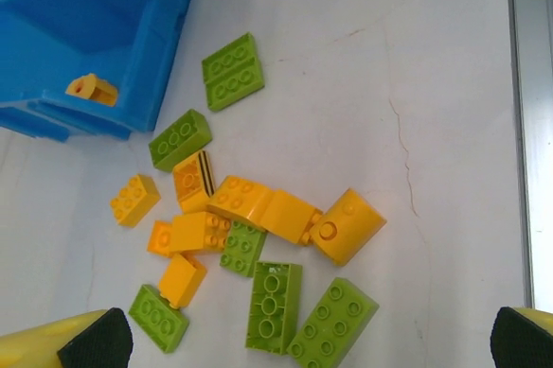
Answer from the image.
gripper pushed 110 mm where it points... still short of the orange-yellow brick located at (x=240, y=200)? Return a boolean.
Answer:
true
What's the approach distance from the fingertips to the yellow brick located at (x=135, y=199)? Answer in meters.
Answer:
0.265 m
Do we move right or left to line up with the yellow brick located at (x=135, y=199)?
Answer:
left
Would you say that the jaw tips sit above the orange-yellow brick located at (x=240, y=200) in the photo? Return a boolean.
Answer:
false
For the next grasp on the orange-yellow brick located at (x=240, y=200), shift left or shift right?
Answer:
left
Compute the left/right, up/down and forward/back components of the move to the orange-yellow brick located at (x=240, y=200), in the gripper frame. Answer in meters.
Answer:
0.053 m to the left / 0.064 m down / 0.194 m forward
